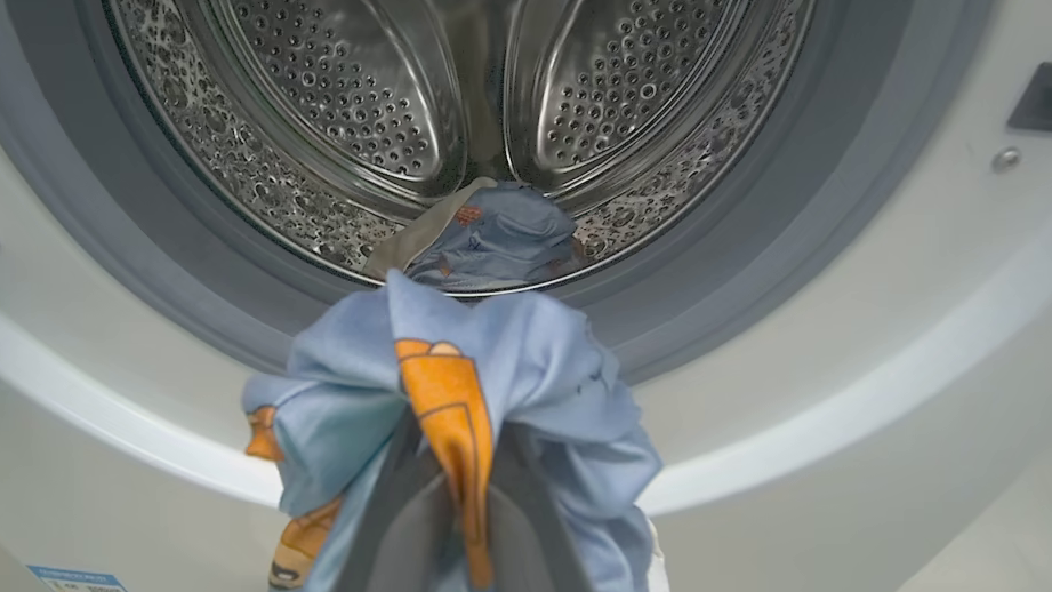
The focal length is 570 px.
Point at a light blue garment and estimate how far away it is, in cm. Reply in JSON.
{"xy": [512, 247], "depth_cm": 37.8}
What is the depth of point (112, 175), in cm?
23.0
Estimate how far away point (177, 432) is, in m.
0.304
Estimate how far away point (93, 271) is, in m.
0.246
